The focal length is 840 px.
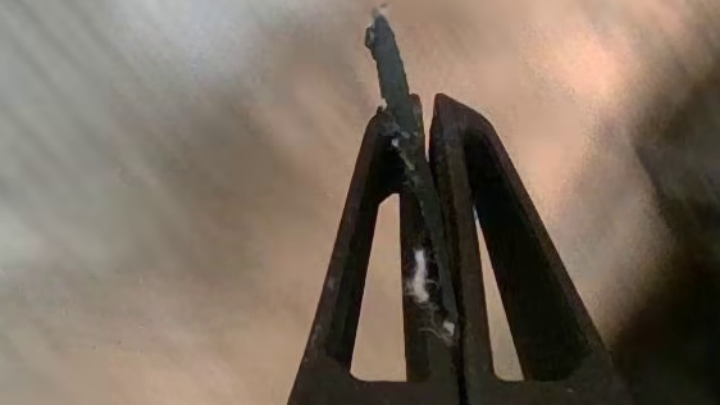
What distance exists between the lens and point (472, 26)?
248 mm

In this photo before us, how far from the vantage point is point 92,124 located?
7.27 inches

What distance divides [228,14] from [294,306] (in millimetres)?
105

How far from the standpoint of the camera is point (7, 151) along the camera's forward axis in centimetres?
17.3

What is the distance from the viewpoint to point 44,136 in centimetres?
17.8

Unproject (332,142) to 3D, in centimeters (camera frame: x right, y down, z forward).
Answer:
(-0.8, -1.7, 24.0)

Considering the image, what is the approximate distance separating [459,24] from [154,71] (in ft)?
0.321

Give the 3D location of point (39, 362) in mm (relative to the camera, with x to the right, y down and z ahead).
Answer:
(-80, 40, 207)

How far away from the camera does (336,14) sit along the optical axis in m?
0.216

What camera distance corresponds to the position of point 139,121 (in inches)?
7.56

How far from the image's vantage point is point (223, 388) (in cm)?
26.2

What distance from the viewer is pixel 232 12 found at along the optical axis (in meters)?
0.194

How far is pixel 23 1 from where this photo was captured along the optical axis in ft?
0.520

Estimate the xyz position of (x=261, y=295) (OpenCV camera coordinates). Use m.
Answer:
(-0.030, 0.028, 0.252)
